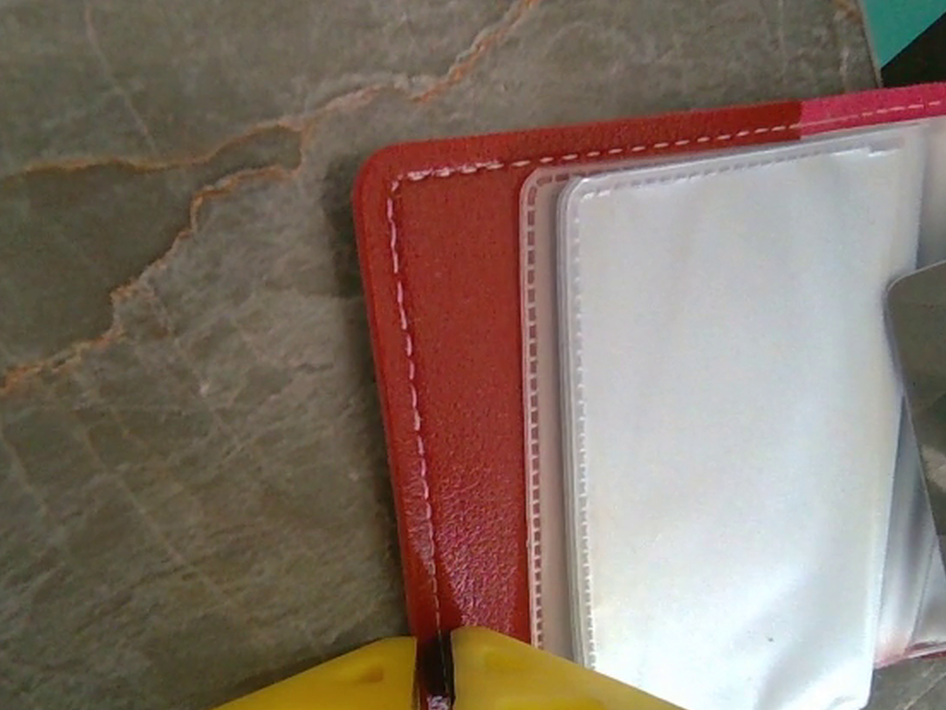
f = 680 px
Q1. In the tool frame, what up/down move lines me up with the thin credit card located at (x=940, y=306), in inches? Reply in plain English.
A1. Move the gripper 1.7 in up.

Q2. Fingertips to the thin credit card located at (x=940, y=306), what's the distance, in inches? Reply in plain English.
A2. I estimate 3.4 in.

